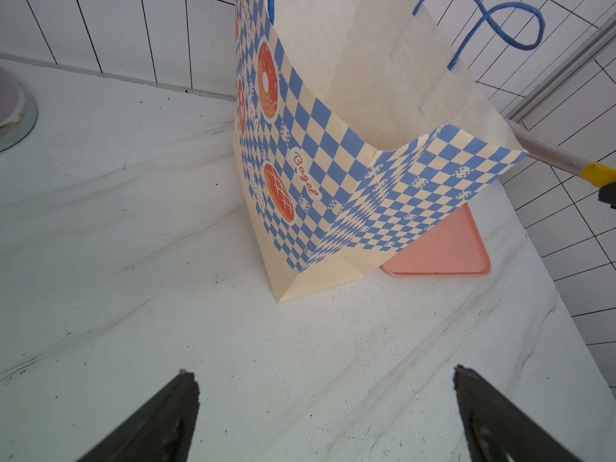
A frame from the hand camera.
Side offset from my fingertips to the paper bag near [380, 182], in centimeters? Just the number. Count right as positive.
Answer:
3.7
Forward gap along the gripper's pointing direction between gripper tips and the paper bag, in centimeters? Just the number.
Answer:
8.8
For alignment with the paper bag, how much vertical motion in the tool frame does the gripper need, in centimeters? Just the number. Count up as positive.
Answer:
4.3
